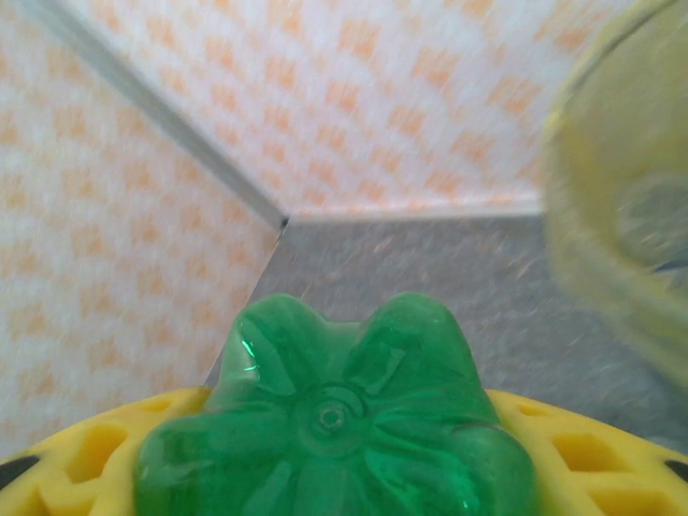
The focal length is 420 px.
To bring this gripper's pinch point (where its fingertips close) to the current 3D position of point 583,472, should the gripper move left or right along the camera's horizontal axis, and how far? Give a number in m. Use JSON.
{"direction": "right", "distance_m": 0.034}

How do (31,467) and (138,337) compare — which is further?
(138,337)

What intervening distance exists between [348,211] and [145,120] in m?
0.399

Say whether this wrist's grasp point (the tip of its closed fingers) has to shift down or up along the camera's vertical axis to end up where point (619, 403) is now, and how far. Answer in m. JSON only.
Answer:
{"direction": "down", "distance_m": 0.104}

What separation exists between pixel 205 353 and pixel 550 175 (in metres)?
0.769

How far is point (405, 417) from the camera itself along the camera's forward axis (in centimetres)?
7.0

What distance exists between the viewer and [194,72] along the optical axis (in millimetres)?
651

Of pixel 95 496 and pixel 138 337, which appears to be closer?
pixel 95 496

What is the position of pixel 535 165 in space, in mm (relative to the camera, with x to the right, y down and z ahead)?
(241, -115, 538)

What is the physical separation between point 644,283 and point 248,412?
0.540 ft

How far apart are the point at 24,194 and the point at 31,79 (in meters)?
0.172

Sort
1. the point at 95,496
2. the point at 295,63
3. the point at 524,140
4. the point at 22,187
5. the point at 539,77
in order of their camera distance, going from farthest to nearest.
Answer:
the point at 22,187 → the point at 295,63 → the point at 524,140 → the point at 539,77 → the point at 95,496

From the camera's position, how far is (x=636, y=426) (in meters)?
0.371

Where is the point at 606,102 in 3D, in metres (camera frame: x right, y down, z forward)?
(0.163, -0.096, 0.262)

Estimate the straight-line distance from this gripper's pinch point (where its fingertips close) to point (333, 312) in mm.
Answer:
580

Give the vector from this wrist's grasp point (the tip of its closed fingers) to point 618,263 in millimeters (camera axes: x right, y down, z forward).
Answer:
(114, -31, 83)

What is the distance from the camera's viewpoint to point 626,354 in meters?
0.407

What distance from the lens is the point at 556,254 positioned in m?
0.219

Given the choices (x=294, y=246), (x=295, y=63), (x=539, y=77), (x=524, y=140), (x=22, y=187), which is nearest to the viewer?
(x=539, y=77)

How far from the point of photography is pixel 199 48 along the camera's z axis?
0.602 meters

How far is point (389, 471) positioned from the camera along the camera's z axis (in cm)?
6.3

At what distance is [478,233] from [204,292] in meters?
0.540

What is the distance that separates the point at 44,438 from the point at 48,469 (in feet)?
2.486

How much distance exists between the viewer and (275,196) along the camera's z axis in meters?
0.894

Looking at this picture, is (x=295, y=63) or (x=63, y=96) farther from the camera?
(x=63, y=96)

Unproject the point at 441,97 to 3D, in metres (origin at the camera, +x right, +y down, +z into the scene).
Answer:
(0.113, -0.191, 0.510)

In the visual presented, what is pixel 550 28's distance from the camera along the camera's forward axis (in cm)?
39.2
